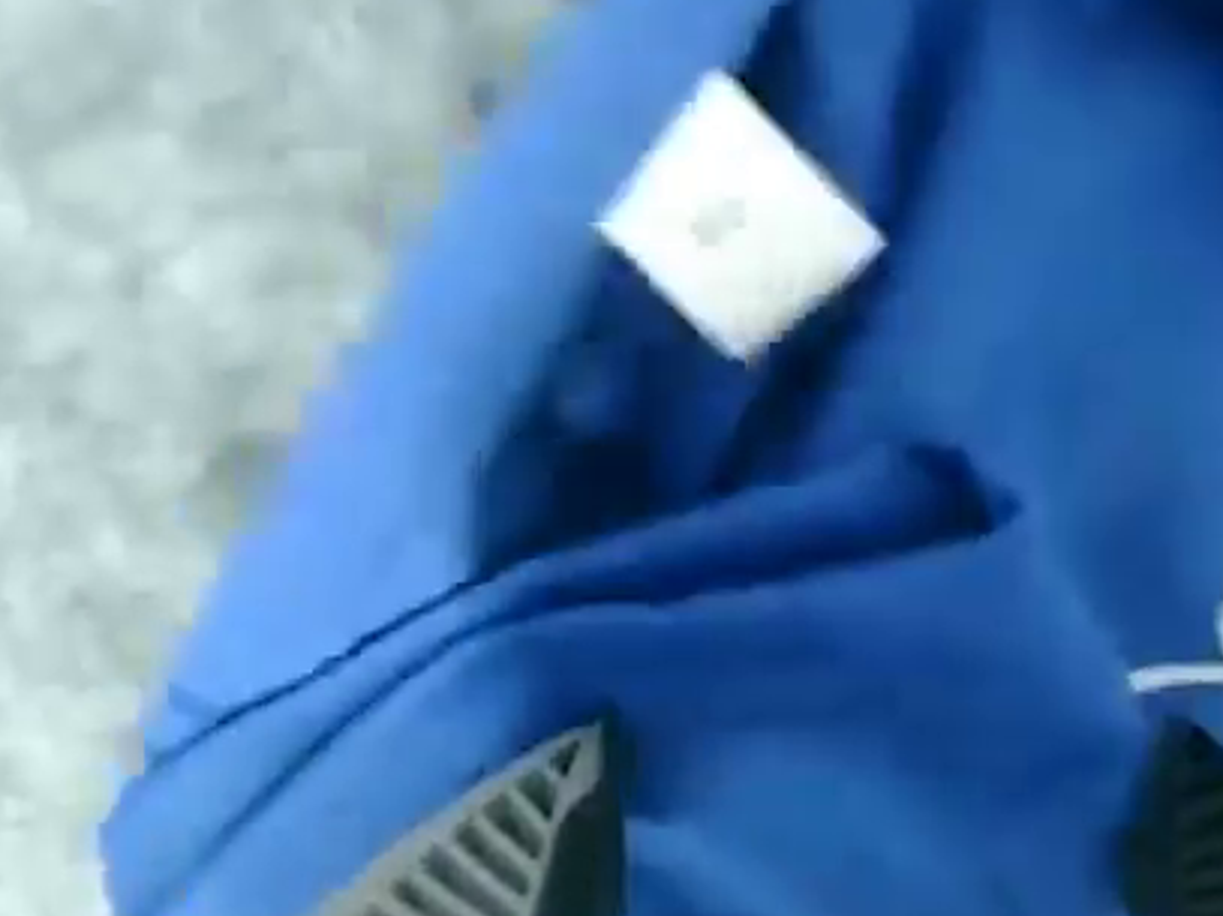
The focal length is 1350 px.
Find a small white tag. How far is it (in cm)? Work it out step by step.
Pixel: (734, 226)
Edges: (655, 143), (813, 308)
Span in pixels = √((813 − 655)² + (308 − 143)²) = 228 px
Actual span ≈ 2.0 cm
Distance from the camera = focal length × actual span ÷ span in pixels = 1350 × 2.0 ÷ 228 = 11.8 cm
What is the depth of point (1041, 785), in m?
0.130
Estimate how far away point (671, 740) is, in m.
0.132
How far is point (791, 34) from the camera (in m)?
0.111
